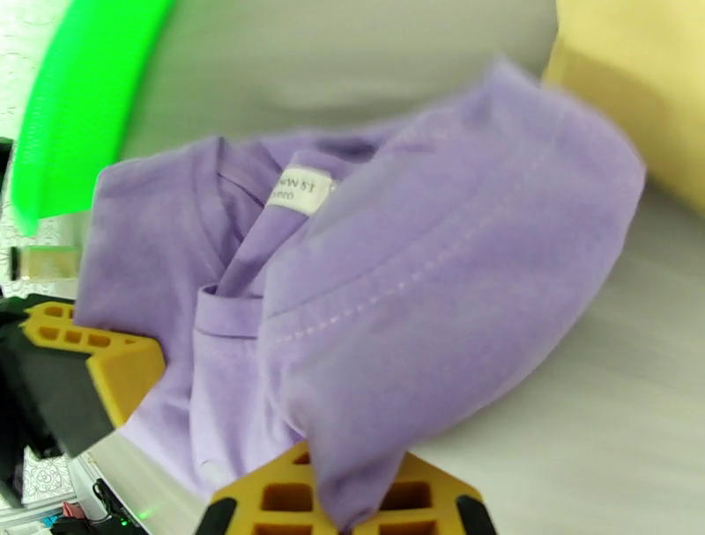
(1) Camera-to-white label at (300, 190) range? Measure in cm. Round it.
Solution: Roughly 13 centimeters.
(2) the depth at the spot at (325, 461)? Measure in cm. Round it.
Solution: Roughly 6 centimeters.
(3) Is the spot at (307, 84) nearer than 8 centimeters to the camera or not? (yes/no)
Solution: No.
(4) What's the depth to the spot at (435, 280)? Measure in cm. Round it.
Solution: Roughly 9 centimeters.
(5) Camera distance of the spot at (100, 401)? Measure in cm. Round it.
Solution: Roughly 11 centimeters.
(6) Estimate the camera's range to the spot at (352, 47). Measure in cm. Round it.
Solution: Roughly 19 centimeters.
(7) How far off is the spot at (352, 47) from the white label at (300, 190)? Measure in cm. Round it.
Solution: Roughly 11 centimeters.
